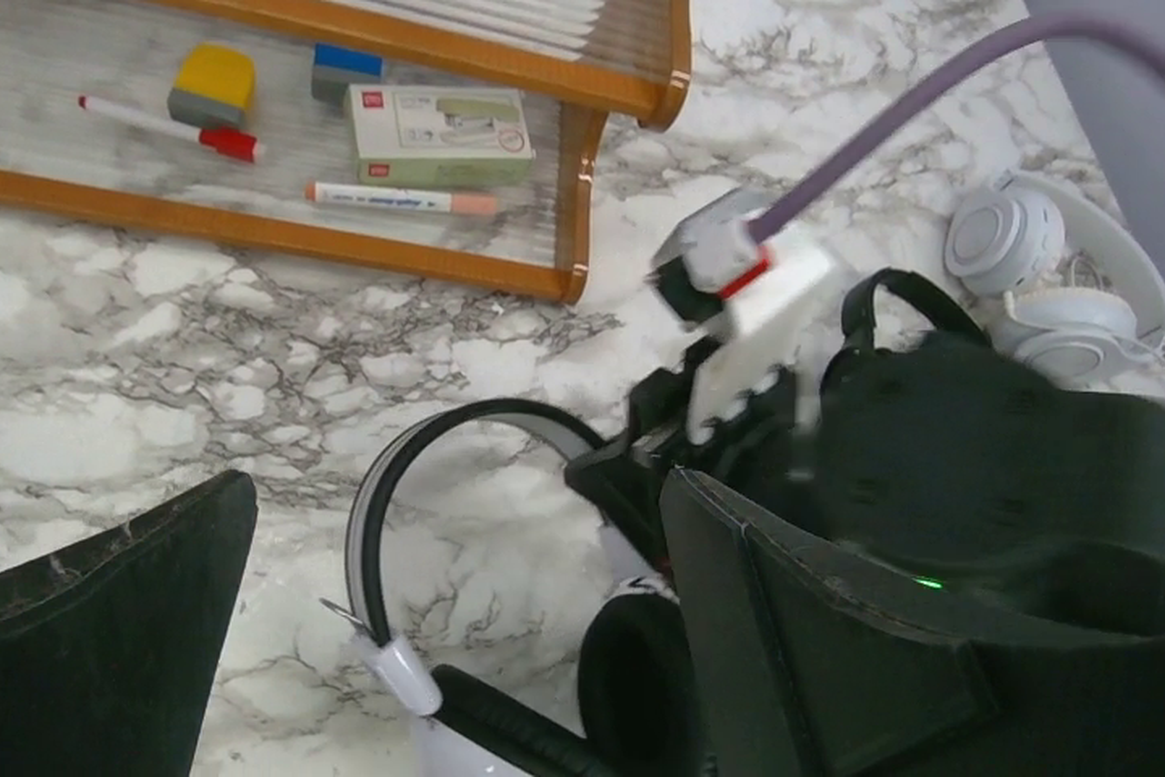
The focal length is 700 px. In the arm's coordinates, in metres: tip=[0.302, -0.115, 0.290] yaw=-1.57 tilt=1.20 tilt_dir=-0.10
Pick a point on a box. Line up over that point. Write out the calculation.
Box: at (440, 136)
Going straight down, the gripper lands at: (377, 559)
Gap right in the picture ≈ 0.031 m
Gap up in the picture ≈ 0.262 m
Picture right, in the arm's axes = (cos(yaw), sin(yaw)) = (cos(-1.57), sin(-1.57)) = (0.001, -1.000)
Picture up, in the arm's axes = (-sin(yaw), cos(yaw)) = (1.000, 0.001)
Move = gap right * picture right + gap up * picture up = 0.031 * (0.001, -1.000) + 0.262 * (1.000, 0.001) = (0.262, -0.031) m
New position = tip + move = (0.302, -0.115) + (0.262, -0.031) = (0.564, -0.146) m
Length of the move = sqrt(0.262^2 + (-0.031)^2) = 0.264 m
Lined up before the move (within 0.02 m)? 0.264 >= 0.02, so no
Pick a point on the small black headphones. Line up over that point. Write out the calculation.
Small black headphones: at (635, 672)
Going straight down, the gripper lands at: (377, 559)
Gap right in the picture ≈ 0.123 m
Gap up in the picture ≈ -0.049 m
Picture right, in the arm's axes = (cos(yaw), sin(yaw)) = (cos(-1.57), sin(-1.57)) = (0.001, -1.000)
Picture up, in the arm's axes = (-sin(yaw), cos(yaw)) = (1.000, 0.001)
Move = gap right * picture right + gap up * picture up = 0.123 * (0.001, -1.000) + (-0.049) * (1.000, 0.001) = (-0.049, -0.123) m
New position = tip + move = (0.302, -0.115) + (-0.049, -0.123) = (0.253, -0.238) m
Length of the move = sqrt((-0.049)^2 + (-0.123)^2) = 0.132 m
Lined up before the move (within 0.02 m)? 0.132 >= 0.02, so no
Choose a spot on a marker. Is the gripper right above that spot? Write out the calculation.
Marker: at (235, 144)
Going straight down, the gripper lands at: (377, 559)
Gap right in the picture ≈ -0.092 m
Gap up in the picture ≈ 0.253 m
Picture right, in the arm's axes = (cos(yaw), sin(yaw)) = (cos(-1.57), sin(-1.57)) = (0.001, -1.000)
Picture up, in the arm's axes = (-sin(yaw), cos(yaw)) = (1.000, 0.001)
Move = gap right * picture right + gap up * picture up = -0.092 * (0.001, -1.000) + 0.253 * (1.000, 0.001) = (0.253, 0.092) m
New position = tip + move = (0.302, -0.115) + (0.253, 0.092) = (0.555, -0.023) m
Length of the move = sqrt(0.253^2 + 0.092^2) = 0.269 m
Lined up (within 0.02 m)? 0.269 >= 0.02, so no
